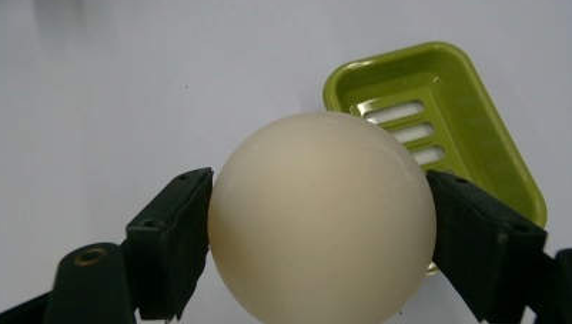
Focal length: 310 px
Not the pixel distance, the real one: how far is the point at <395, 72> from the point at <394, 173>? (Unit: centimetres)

around 14.2 centimetres

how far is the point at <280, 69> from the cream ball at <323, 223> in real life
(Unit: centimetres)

around 18.1 centimetres

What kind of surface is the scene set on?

A plain, pale surface

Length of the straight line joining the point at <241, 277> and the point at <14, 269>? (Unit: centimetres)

around 20.6 centimetres

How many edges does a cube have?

Twelve

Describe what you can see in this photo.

A gripper with two dark fingers is holding a smooth, round, cream-coloured object. Behind it is a green tray with rounded corners and slots in its base. Both are seen against a plain, pale background.

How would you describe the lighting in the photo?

Soft and slightly dim

